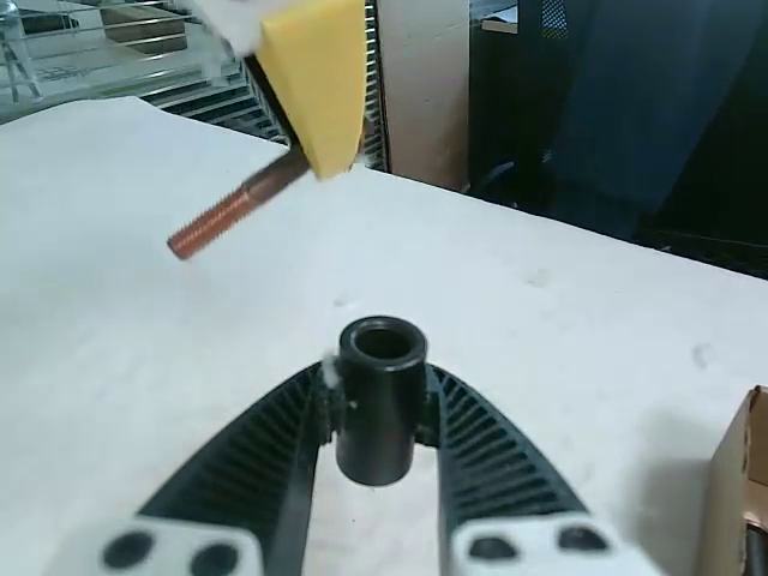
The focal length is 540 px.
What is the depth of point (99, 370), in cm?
29.9
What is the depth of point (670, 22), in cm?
41.0
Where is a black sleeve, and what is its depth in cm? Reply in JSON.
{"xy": [379, 395], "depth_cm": 12.2}
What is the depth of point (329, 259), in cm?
40.4
